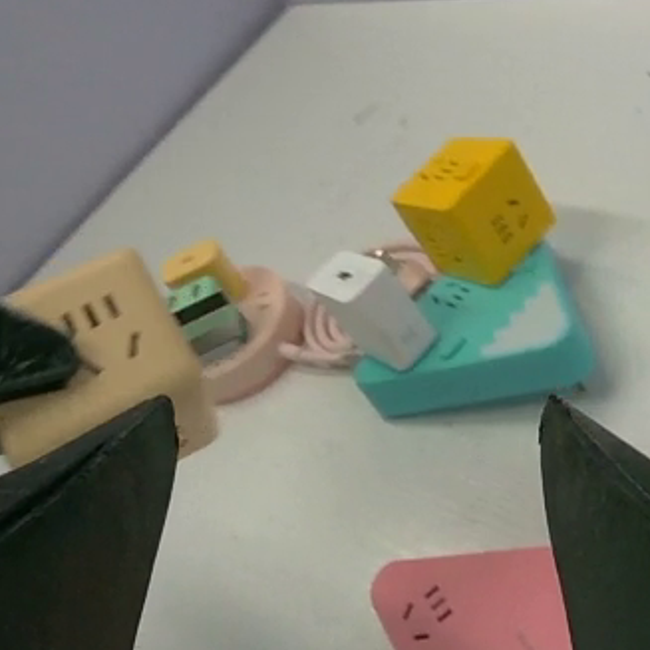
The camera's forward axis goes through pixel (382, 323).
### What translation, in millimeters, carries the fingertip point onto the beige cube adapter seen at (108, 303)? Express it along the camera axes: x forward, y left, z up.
[80, 75, 25]

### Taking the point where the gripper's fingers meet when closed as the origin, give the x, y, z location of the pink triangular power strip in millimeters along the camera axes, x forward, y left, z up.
[177, -46, -110]

